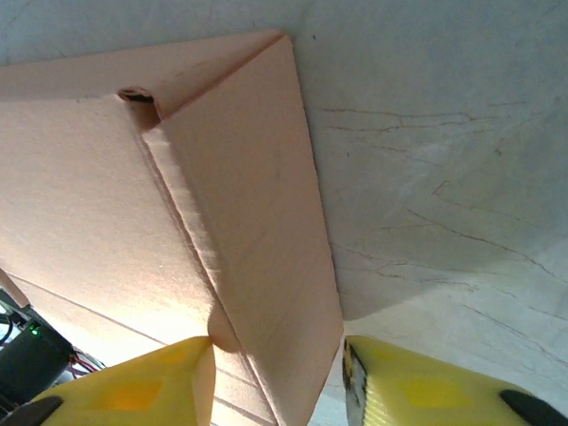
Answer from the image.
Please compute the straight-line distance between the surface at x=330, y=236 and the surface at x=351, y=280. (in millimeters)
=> The distance is about 18 millimeters.
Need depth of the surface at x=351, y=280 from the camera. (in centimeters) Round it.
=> Roughly 12 centimeters.
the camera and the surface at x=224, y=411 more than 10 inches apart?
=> nope
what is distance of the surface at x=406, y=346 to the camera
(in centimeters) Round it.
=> Its depth is about 13 centimeters.
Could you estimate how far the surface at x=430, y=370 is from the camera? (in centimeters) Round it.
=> Roughly 7 centimeters.
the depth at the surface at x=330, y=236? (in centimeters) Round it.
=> 11 centimeters or so.
